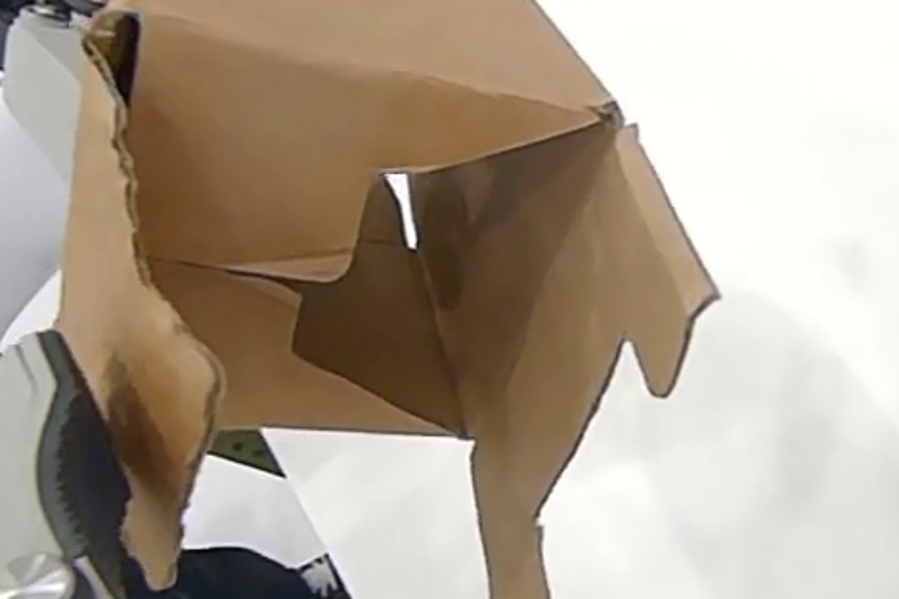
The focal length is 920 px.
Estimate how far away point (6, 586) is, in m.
0.080
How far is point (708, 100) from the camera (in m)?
0.539
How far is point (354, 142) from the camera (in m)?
0.151
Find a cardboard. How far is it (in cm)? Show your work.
Position in the image: (276, 58)
Edges: (72, 184), (685, 345)
Apparent span = √((685 - 72)² + (345 - 184)²) = 634 px
Actual span ≈ 9.2 cm
Depth = focal length · actual span / apparent span = 920 · 9.2 / 634 = 13.4 cm
